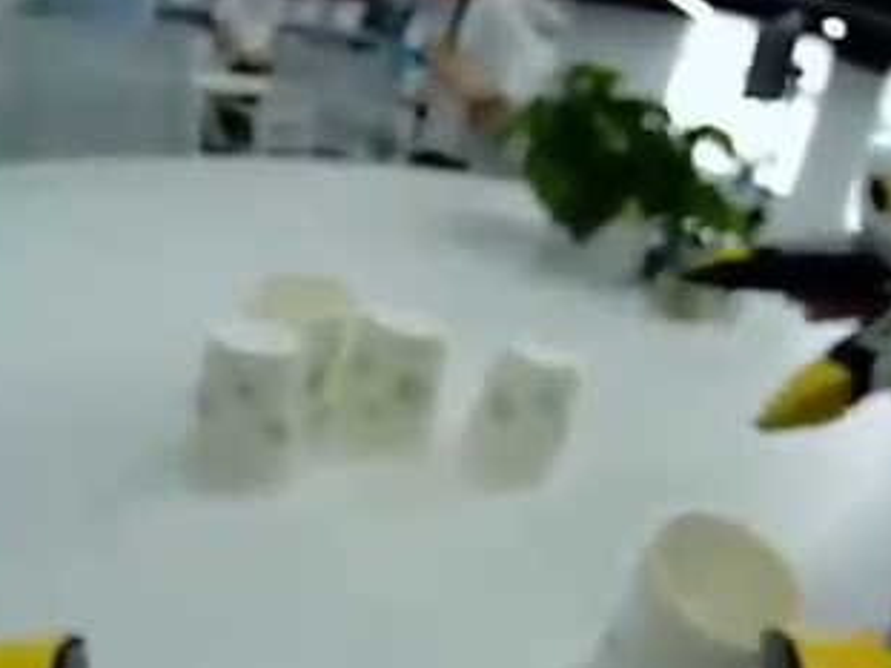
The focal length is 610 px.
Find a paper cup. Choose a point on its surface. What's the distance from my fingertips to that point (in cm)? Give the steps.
Where the fingertips would meet: at (397, 616), depth ≈ 12.4 cm
Paper cup: at (247, 399), depth ≈ 30.1 cm
Forward = object depth - fingertip depth = 30.1 - 12.4 = 17.7 cm
Right of the fingertips ≈ -7.9 cm
Down from the fingertips ≈ -4.1 cm
Distance = sqrt(forward^2 + right^2 + down^2) = sqrt(17.7^2 + (-7.9)^2 + (-4.1)^2) = 19.8 cm
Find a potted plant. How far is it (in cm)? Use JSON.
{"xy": [611, 164], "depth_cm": 73.6}
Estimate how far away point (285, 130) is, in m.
2.539
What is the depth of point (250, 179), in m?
0.966
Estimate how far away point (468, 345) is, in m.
0.560
